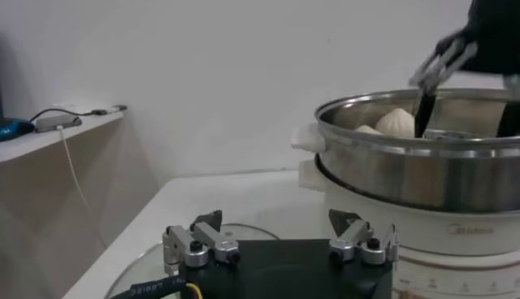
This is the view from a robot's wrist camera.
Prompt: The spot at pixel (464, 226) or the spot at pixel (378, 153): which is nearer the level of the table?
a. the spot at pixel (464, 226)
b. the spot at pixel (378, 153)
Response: a

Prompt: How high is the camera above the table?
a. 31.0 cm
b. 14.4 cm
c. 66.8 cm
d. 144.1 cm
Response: a

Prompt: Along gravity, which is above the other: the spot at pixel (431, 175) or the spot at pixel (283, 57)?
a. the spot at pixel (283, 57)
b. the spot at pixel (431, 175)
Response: a

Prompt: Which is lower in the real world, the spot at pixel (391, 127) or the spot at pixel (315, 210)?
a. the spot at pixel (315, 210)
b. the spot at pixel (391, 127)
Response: a

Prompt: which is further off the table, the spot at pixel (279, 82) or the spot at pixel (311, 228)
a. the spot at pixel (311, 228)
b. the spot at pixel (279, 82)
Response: b

